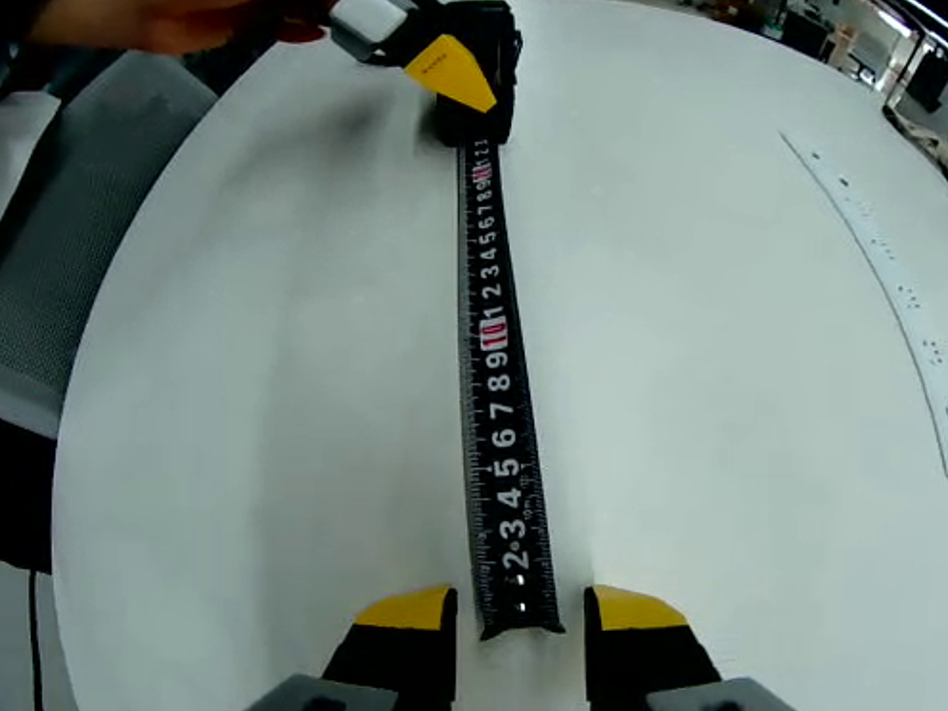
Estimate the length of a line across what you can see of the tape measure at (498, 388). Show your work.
Actual size ≈ 2.4 cm
Edges: (462, 394), (528, 385)
Size in pixels = sqrt((528 - 462)^2 + (394 - 385)^2) = 67 px
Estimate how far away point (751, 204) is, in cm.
20.0
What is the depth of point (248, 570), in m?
0.124
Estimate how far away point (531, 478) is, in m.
0.128
